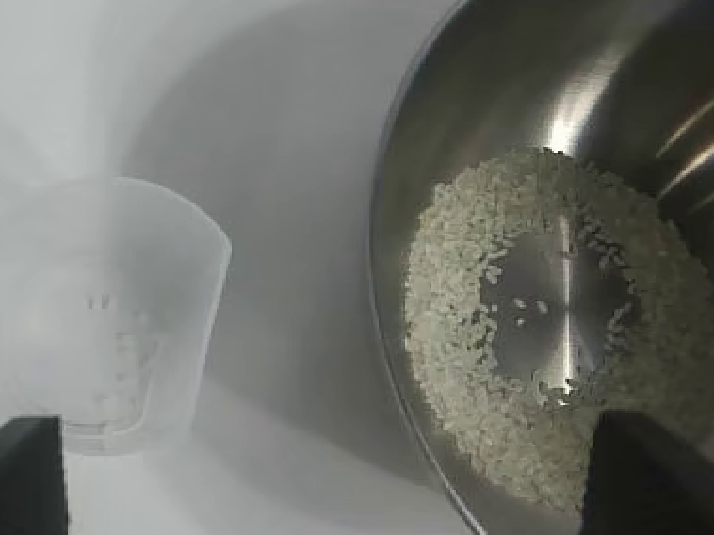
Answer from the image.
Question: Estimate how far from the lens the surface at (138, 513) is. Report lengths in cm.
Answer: About 31.5 centimeters.

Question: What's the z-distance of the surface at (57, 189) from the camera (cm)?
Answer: About 32.6 centimeters.

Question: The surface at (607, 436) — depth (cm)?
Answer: About 11.5 centimeters.

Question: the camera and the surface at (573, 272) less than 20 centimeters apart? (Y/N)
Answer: N.

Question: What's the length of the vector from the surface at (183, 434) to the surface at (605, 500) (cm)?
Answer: About 22.6 centimeters.

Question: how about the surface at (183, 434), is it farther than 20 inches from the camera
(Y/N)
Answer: N.

